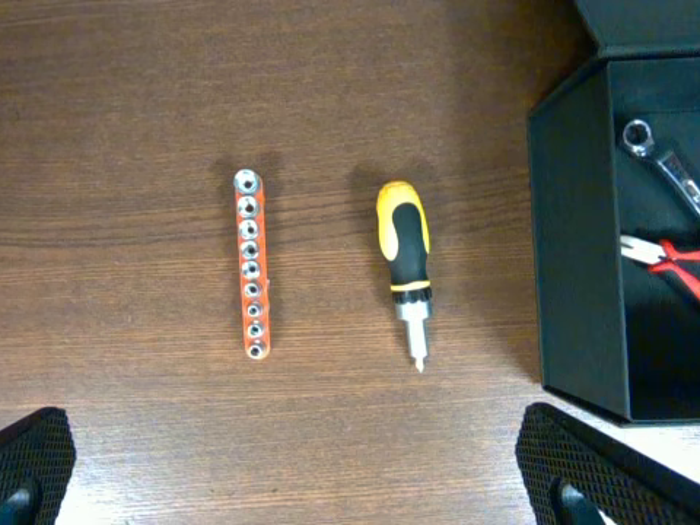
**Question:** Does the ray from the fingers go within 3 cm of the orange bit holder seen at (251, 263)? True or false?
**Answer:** False

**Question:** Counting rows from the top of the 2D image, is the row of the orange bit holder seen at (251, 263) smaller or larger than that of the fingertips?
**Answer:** Smaller

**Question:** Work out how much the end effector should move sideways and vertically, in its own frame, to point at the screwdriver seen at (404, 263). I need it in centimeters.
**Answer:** Right: 6.4 cm / down: 5.3 cm

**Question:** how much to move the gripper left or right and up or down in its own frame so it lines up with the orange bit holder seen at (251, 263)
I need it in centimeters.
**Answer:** Left: 2.9 cm / down: 5.9 cm

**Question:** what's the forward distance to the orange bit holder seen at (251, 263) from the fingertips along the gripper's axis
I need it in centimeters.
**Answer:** 19.9 cm

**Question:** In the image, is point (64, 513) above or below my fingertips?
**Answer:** Below

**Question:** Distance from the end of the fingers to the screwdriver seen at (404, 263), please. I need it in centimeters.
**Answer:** 20.4 cm

